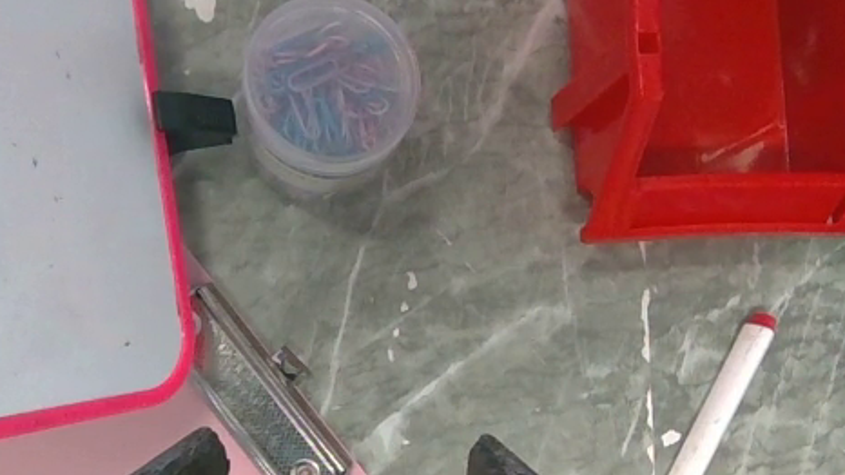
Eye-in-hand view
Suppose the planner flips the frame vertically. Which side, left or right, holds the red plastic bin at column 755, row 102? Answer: Right.
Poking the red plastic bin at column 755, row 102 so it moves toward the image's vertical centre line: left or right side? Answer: Right.
